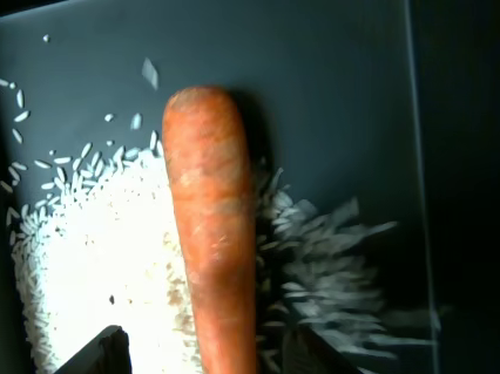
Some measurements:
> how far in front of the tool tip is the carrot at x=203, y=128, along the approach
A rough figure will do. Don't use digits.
six centimetres
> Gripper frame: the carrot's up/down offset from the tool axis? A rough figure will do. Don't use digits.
up by four centimetres
